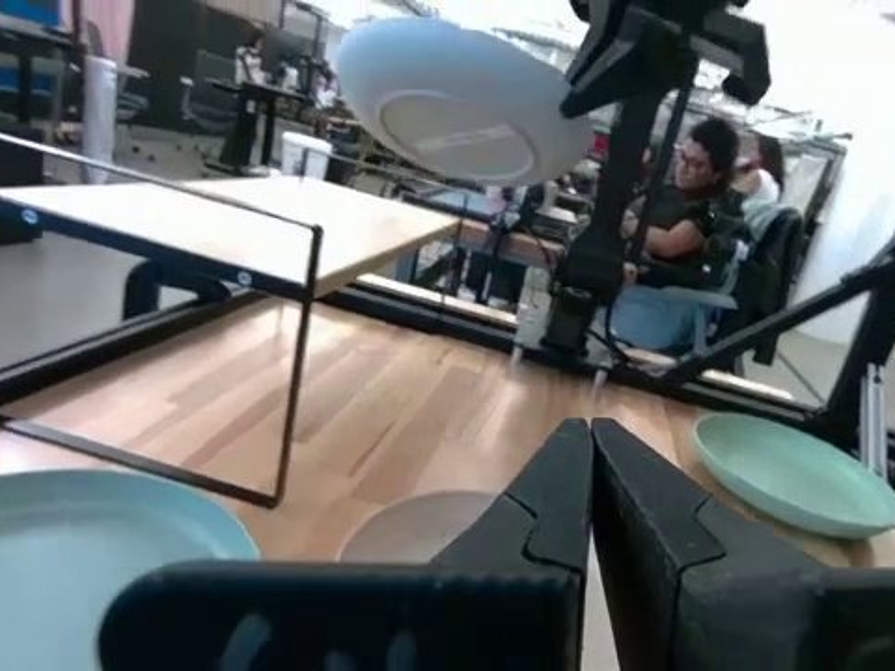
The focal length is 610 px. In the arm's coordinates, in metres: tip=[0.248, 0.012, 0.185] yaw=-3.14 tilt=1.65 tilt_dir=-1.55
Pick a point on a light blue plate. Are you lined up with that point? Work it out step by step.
Light blue plate: at (53, 534)
Spot straight below the gripper: below the picture
Error right in the picture ≈ -0.225 m
Error up in the picture ≈ 0.173 m
Picture right, in the arm's axes = (cos(yaw), sin(yaw)) = (cos(-3.14), sin(-3.14)) = (-1.000, -0.002)
Picture up, in the arm's axes = (-sin(yaw), cos(yaw)) = (0.002, -1.000)
Move = error right × picture right + error up × picture up = -0.225 × (-1.000, -0.002) + 0.173 × (0.002, -1.000) = (0.225, -0.173) m
Target = tip + move = (0.248, 0.012) + (0.225, -0.173) = (0.473, -0.161) m
Length of the move = √(0.225² + (-0.173)²) = 0.284 m
Lined up (within 0.02 m)? 0.284 ≥ 0.02, so no
